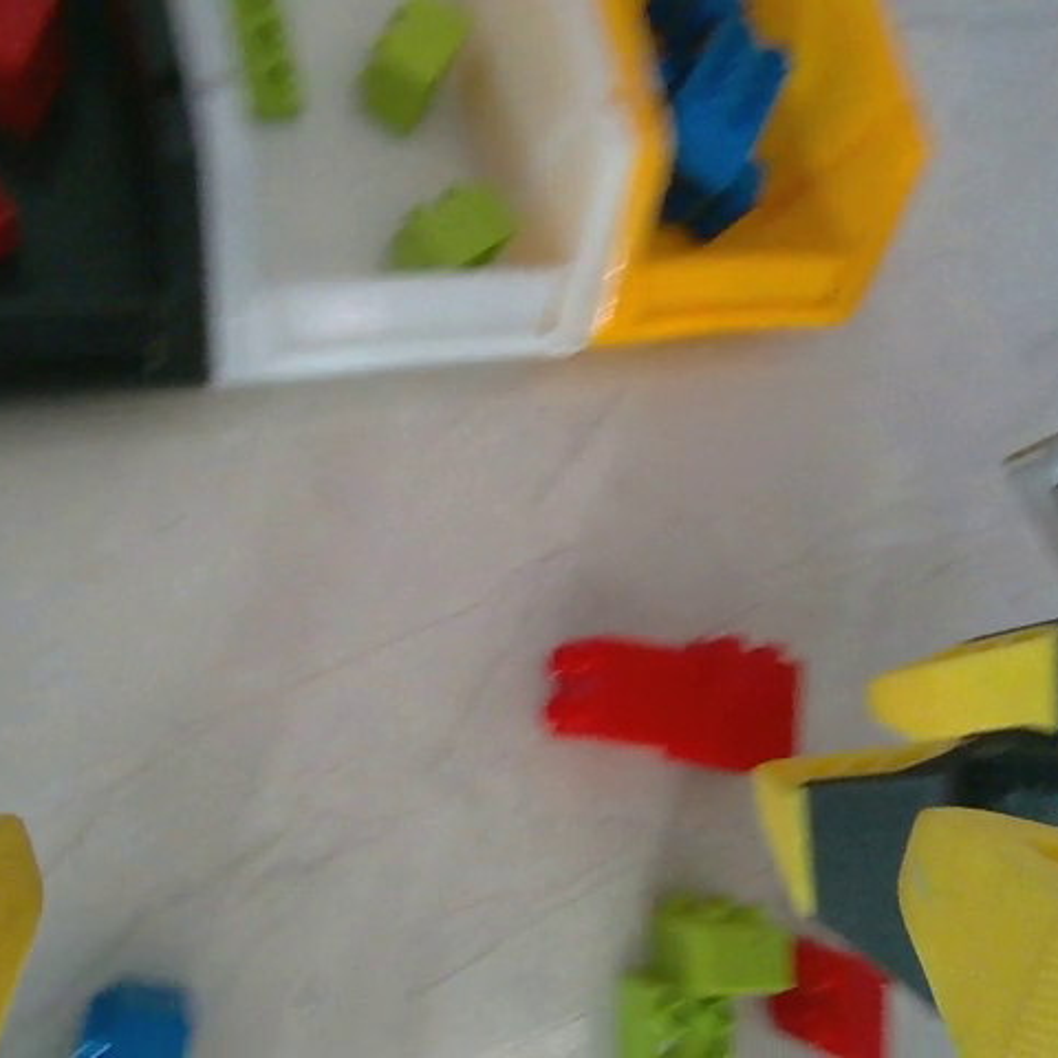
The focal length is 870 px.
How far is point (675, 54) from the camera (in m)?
0.350
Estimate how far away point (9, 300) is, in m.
0.214
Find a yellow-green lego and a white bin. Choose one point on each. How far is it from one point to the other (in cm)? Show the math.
Yellow-green lego: at (417, 49), depth: about 28.2 cm
White bin: at (309, 197), depth: about 29.3 cm
Offset in the image plane: about 5.8 cm
Depth offset = 29.3 - 28.2 = 1.1 cm
Distance = sqrt(offset in the image plane^2 + depth offset^2) = sqrt(5.8^2 + 1.1^2) = 5.9 cm
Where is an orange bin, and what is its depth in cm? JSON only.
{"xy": [843, 153], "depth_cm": 31.5}
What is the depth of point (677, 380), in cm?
33.4
